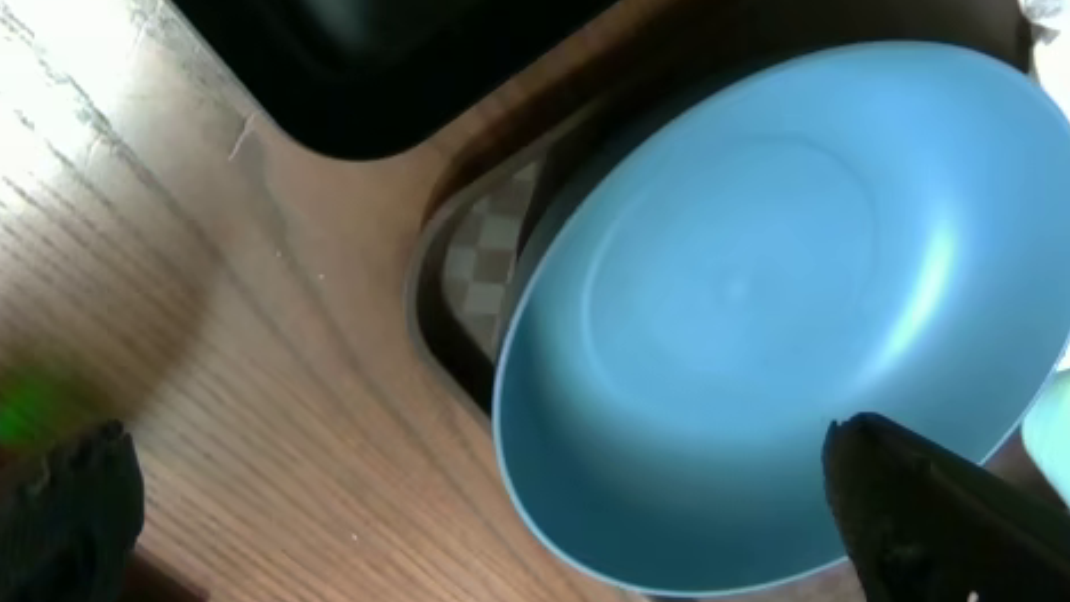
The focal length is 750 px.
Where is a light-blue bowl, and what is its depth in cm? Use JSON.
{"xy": [817, 264], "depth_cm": 27.1}
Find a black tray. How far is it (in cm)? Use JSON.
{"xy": [360, 104], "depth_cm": 20.5}
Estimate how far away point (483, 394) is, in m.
0.26
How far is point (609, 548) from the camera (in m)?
0.25
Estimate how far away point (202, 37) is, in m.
0.16
